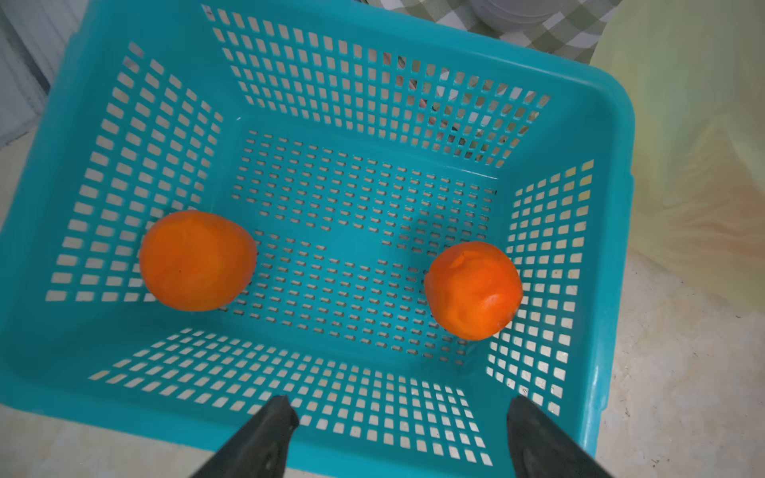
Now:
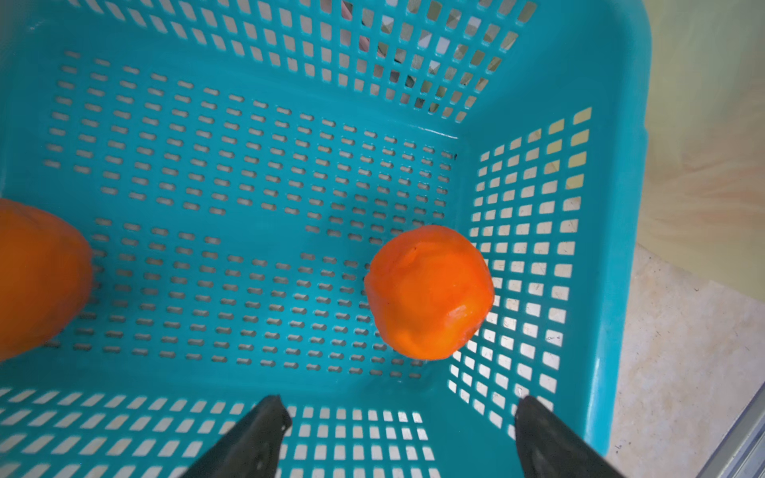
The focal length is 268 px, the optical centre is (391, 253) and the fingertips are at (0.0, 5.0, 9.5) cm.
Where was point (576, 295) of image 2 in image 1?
[582, 291]
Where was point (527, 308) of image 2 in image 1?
[548, 303]
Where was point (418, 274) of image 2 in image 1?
[464, 272]
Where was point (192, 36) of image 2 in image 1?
[323, 120]
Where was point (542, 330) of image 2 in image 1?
[558, 319]
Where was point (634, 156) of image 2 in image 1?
[622, 193]
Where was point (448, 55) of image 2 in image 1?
[489, 125]
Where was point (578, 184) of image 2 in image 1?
[584, 212]
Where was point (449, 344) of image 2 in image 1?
[487, 323]
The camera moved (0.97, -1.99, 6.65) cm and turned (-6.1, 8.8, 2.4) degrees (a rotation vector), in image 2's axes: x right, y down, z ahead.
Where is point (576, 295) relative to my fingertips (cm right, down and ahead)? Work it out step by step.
In image 1: (582, 291)
Lens distortion: small
With the camera's turn undone = (582, 291) rotated by (6.1, -8.8, -2.4) degrees = (525, 254)
Shift in x = 525 − 576 = -51 px
Pixels from centre = 525 − 391 = 134 px
Depth = (focal length × move right − pixels from centre × move ahead) ÷ shift = (268 × 0.97 − 134 × 6.65) ÷ (-51) = (259.96 − 891.1) ÷ (-51) = -631.14 ÷ (-51) = 12.4 cm
Right of the camera = (x − centre x) × depth ÷ focal length = (576 − 391) × 12.4 ÷ 268 = 8.6 cm
Down from the camera = (y − centre y) × depth ÷ focal length = (295 − 253) × 12.4 ÷ 268 = 1.9 cm
Offset = (right, down, depth) − fingertips = (8.6, 1.9, 12.4) − (0.0, 5.0, 9.5) = (8.6, -3.1, 2.9) cm
Between the fingers? no
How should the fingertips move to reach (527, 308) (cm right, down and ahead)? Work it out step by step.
In image 1: (548, 303)
Lens distortion: small
With the camera's turn undone = (548, 303) rotated by (6.1, -8.8, -2.4) degrees = (497, 266)
Shift in y = 266 − 308 = -42 px
Pixels from centre = 266 − 253 = 13 px
Depth = (focal length × move down − pixels from centre × move ahead) ÷ shift = (268 × (-1.99) − 13 × 6.65) ÷ (-42) = (-533.32 − 86.45) ÷ (-42) = -619.77 ÷ (-42) = 14.8 cm
Right of the camera ≈ 7.5 cm
Down from the camera ≈ 2.8 cm
Offset = (right, down, depth) − fingertips = (7.5, 2.8, 14.8) − (0.0, 5.0, 9.5) = (7.5, -2.2, 5.3) cm
Between the fingers? no
